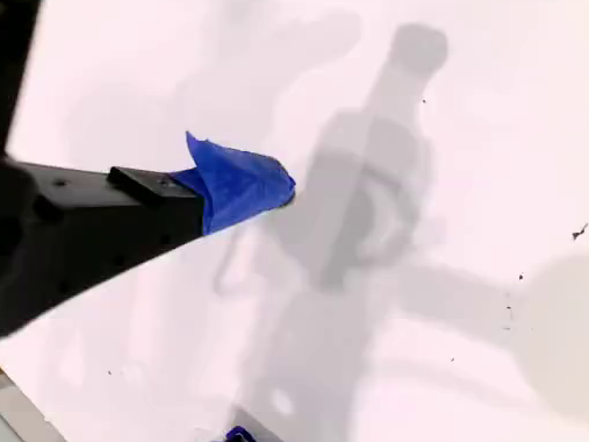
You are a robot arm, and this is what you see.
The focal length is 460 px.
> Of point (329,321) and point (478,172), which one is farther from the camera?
point (329,321)
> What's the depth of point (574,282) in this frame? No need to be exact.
about 125 millimeters
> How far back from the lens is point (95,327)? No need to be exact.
about 242 millimeters
